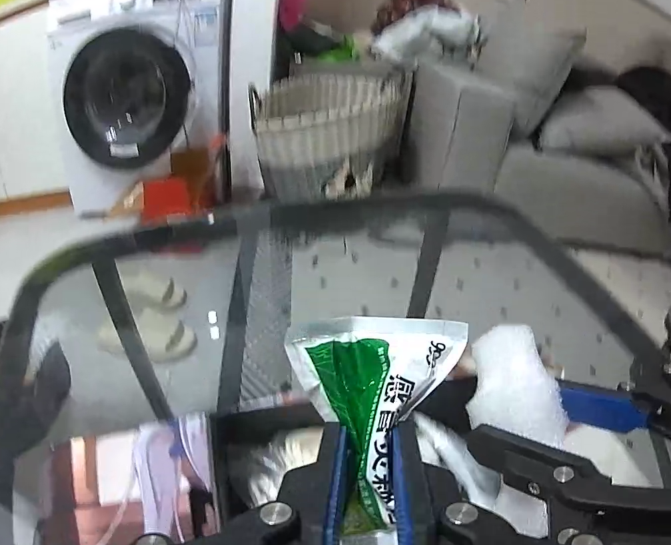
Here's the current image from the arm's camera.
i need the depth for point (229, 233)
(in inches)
That's 19.3 inches.
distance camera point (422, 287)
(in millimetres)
The camera is 435 millimetres from point (422, 287).
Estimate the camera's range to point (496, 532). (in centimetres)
Close to 6.3 centimetres.
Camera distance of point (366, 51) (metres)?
Looks like 1.371 metres.
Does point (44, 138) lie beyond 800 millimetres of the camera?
yes
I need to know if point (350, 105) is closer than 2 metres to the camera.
yes
